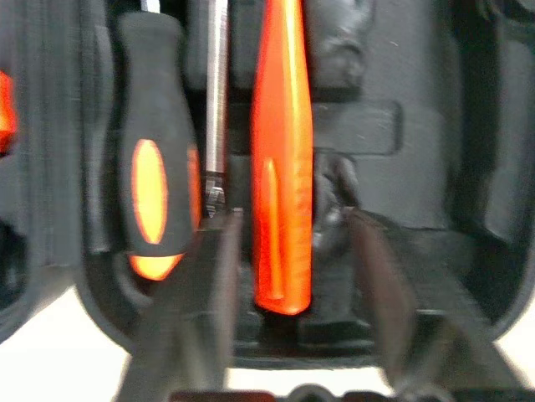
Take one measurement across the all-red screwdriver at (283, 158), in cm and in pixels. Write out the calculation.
Physical size: about 2.0 cm
Edge pixels: (252, 158), (313, 158)
Size in the image = 313 - 252 = 61 px
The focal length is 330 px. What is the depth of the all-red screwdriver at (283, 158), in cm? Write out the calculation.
Depth = focal length * physical size / size in the image = 330 * 2.0 / 61 = 10.8 cm
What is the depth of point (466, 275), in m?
0.11
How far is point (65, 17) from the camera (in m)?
0.10
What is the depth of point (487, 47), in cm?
9.9
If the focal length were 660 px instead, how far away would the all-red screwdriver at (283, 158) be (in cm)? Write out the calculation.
Depth = focal length * physical size / size in the image = 660 * 2.0 / 61 = 21.6 cm
